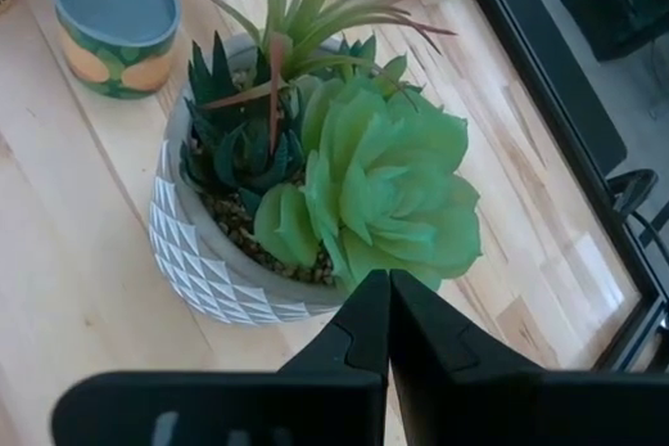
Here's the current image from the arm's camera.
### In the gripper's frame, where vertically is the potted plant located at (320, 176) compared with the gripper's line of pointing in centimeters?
1.9 centimeters up.

